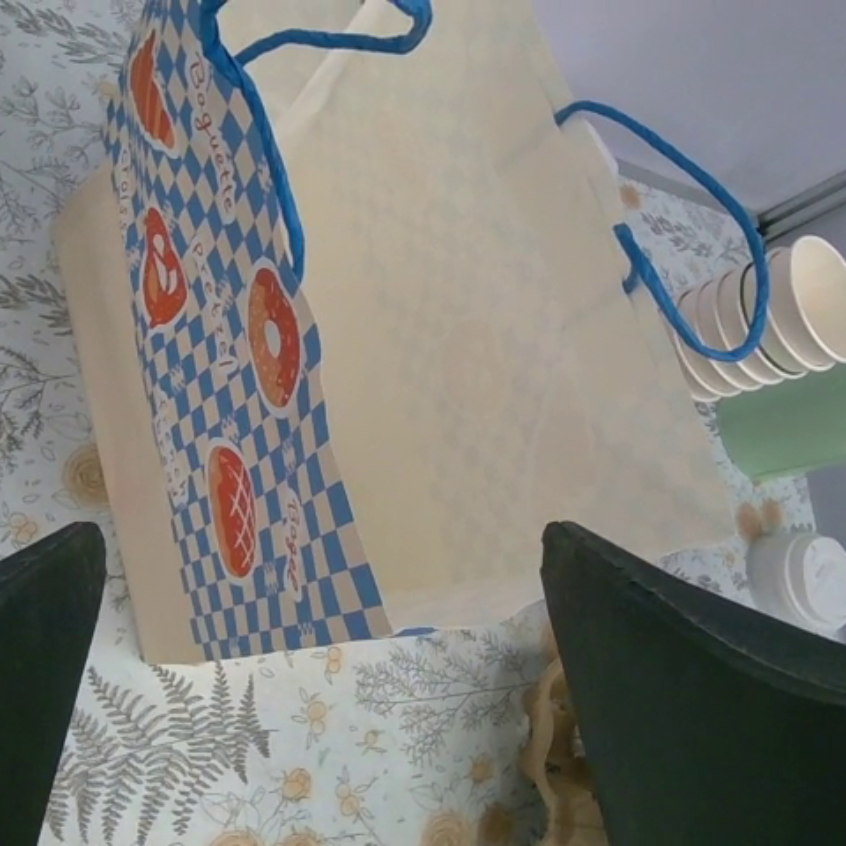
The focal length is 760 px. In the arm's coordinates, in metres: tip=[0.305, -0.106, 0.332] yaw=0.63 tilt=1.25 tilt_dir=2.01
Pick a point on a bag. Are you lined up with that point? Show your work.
Bag: at (386, 392)
Going straight down, the gripper lands at: (54, 629)
Gap right in the picture ≈ 0.161 m
Gap up in the picture ≈ 0.138 m
Picture right, in the arm's axes = (cos(yaw), sin(yaw)) = (cos(0.63), sin(0.63)) = (0.808, 0.589)
Picture up, in the arm's axes = (-sin(yaw), cos(yaw)) = (-0.589, 0.808)
Move = gap right · picture right + gap up · picture up = 0.161 · (0.808, 0.589) + 0.138 · (-0.589, 0.808) = (0.049, 0.206) m
New position = tip + move = (0.305, -0.106) + (0.049, 0.206) = (0.354, 0.100) m
Distance to move = √(0.049² + 0.206²) = 0.212 m
Lined up (within 0.02 m)? 0.212 ≥ 0.02, so no
